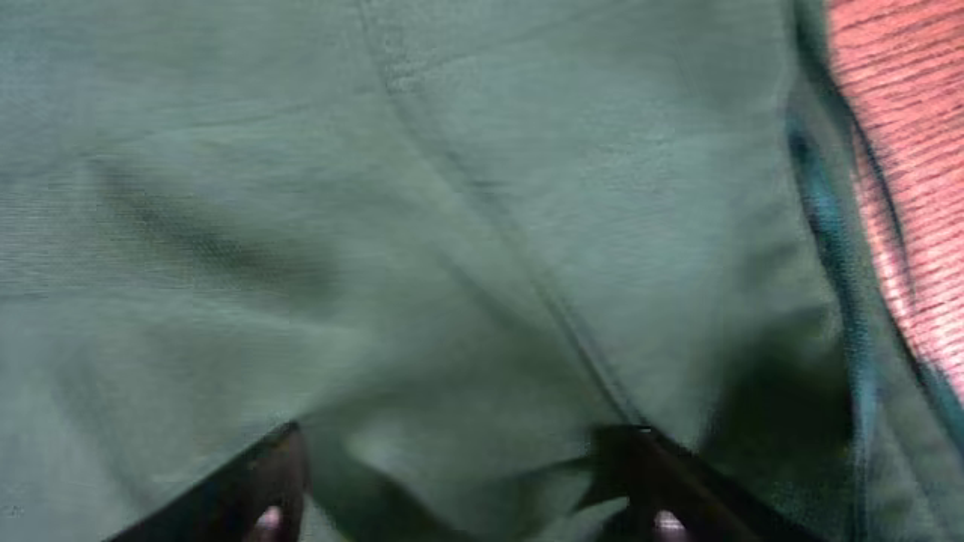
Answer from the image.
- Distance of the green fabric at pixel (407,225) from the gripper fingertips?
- About 0.05 m
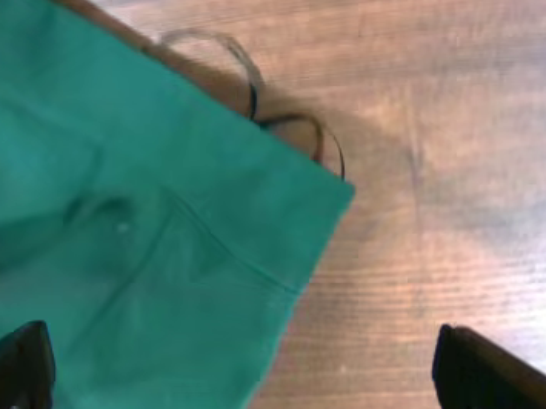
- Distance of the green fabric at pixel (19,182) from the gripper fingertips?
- About 0.15 m
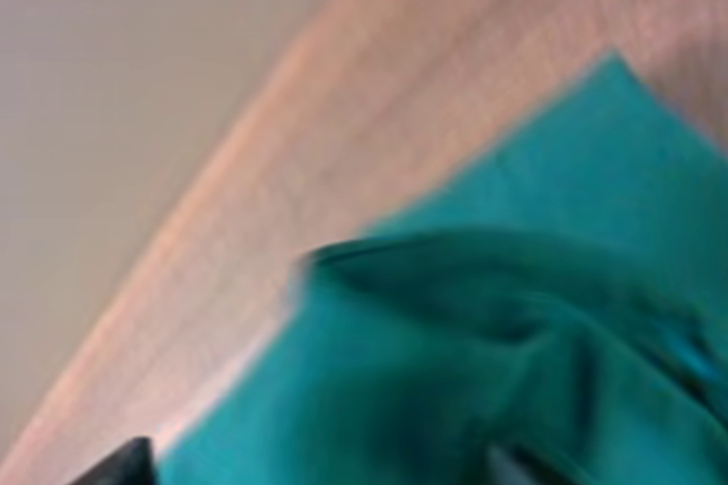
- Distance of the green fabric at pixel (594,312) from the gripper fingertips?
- About 0.10 m
